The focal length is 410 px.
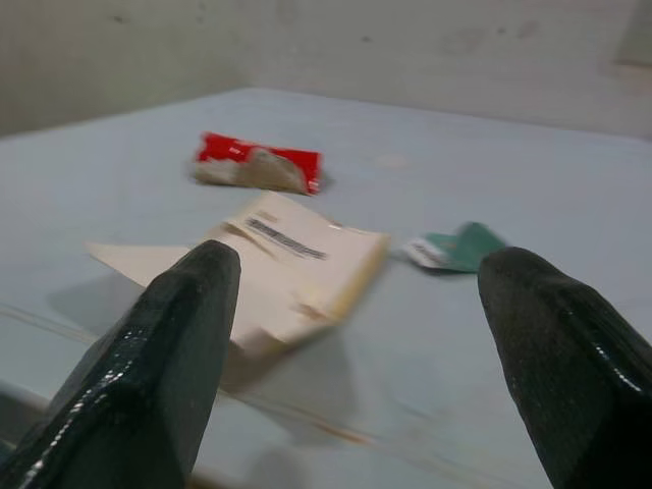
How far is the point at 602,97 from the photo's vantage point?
2.824 ft

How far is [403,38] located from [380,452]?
0.860 meters

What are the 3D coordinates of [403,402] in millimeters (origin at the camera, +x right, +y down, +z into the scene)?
(34, 69, 175)

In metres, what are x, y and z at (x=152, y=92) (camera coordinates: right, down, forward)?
(-0.403, -0.348, 0.956)

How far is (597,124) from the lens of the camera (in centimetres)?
87.1

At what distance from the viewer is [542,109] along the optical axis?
868 millimetres

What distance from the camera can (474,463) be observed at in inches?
6.03

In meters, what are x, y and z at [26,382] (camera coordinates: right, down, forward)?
(-0.123, 0.058, 0.170)

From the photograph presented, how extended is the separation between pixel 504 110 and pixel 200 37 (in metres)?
0.669

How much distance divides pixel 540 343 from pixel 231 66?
93.8cm

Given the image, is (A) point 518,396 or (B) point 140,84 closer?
(A) point 518,396

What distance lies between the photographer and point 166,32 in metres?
0.891

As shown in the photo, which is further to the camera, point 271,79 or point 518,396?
point 271,79

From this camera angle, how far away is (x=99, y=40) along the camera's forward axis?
0.940 metres

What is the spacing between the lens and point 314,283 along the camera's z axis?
9.37 inches

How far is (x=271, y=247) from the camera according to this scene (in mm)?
268

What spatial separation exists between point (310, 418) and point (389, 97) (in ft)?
2.653

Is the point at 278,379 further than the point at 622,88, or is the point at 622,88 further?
the point at 622,88

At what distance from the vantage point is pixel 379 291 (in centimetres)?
24.4

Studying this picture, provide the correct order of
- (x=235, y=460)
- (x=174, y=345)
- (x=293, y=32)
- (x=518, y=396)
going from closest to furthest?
(x=174, y=345), (x=518, y=396), (x=235, y=460), (x=293, y=32)

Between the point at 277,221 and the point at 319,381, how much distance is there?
13.4 centimetres

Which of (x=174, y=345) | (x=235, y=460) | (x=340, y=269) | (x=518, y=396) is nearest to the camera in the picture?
(x=174, y=345)

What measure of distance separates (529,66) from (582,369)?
3.144ft
